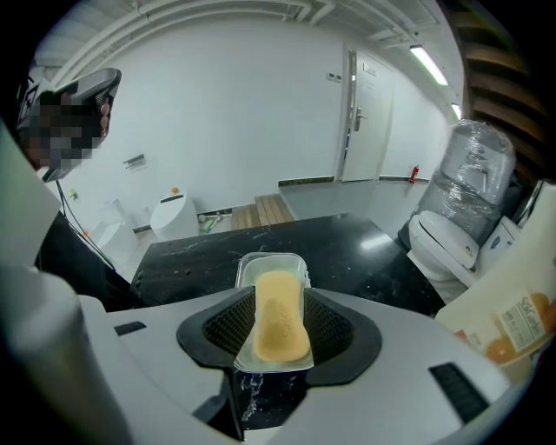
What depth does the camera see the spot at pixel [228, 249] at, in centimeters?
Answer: 21.7
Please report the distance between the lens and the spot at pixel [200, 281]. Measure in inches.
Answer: 6.7
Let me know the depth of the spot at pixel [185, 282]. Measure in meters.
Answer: 0.167
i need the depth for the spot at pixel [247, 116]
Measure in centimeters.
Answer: 118.6
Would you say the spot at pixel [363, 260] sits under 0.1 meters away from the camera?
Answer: No
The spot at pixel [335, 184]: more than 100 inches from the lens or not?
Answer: No
